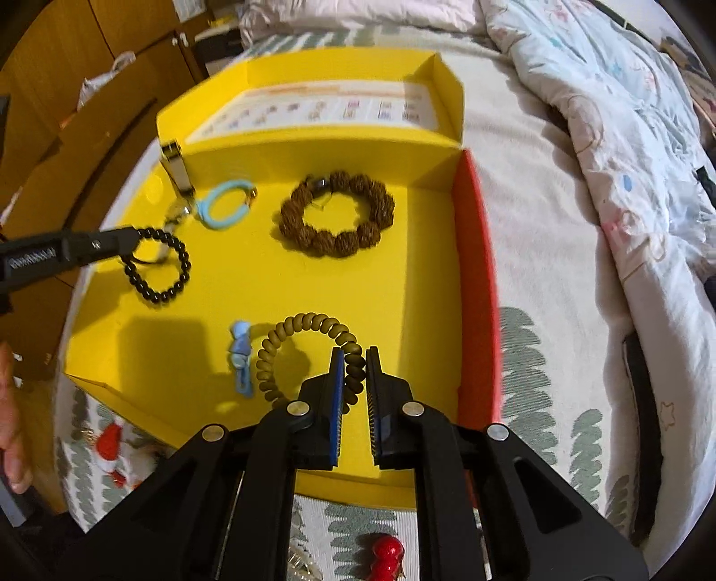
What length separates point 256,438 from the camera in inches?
2.50

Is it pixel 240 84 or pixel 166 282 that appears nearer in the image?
pixel 166 282

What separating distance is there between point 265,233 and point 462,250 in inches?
6.54

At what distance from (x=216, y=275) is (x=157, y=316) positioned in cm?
7.2

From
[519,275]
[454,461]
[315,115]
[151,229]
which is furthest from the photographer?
[315,115]

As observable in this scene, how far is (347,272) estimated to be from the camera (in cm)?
20.9

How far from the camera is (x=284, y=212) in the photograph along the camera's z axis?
0.22m

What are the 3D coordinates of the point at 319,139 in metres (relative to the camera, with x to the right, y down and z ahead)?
(-0.030, -0.130, 0.218)

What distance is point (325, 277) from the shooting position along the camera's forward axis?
0.21 m

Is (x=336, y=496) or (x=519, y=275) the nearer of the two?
(x=336, y=496)

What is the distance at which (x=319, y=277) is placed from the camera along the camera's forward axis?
0.21 metres

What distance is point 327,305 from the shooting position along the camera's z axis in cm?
19.7

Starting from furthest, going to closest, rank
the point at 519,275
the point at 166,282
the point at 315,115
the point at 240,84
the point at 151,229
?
the point at 240,84 → the point at 315,115 → the point at 166,282 → the point at 519,275 → the point at 151,229

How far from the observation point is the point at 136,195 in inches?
8.57

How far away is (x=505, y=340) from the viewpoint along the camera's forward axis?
179mm

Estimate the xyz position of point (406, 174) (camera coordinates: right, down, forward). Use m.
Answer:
(0.049, -0.104, 0.237)

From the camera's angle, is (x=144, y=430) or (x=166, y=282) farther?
(x=166, y=282)

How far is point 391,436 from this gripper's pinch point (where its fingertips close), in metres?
0.06

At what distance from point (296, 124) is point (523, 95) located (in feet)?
1.34

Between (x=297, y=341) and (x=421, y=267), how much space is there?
10.7 cm

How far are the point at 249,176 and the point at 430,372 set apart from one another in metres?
0.25

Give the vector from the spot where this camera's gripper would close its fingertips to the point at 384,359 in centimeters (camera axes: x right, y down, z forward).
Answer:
(1.9, 1.1, 4.8)

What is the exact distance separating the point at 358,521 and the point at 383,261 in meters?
0.19

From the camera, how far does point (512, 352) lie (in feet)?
0.57

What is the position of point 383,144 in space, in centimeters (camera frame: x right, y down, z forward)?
(2.6, -12.3, 21.4)

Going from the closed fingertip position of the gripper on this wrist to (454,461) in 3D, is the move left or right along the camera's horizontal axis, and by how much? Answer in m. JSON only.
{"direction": "right", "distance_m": 0.024}

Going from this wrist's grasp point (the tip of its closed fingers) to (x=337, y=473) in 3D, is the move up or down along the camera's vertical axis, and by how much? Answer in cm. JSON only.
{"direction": "down", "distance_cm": 8.1}
